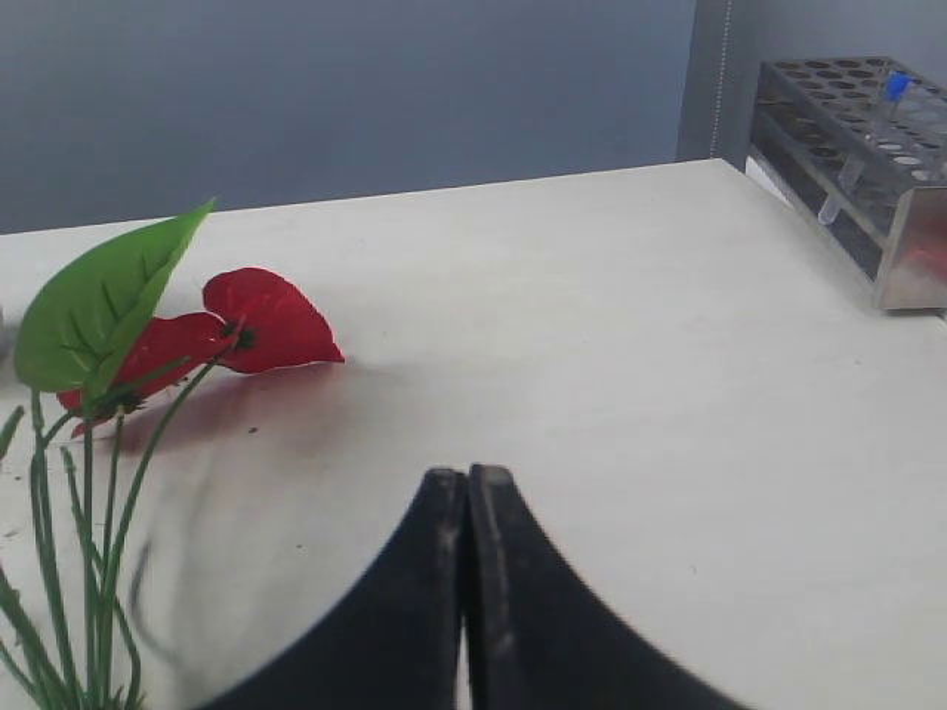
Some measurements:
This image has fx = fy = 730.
Prompt: Determine whether the red flower at <277, 326> is within 20 centimetres of the end-effector fingertips. Return a boolean.
Response: False

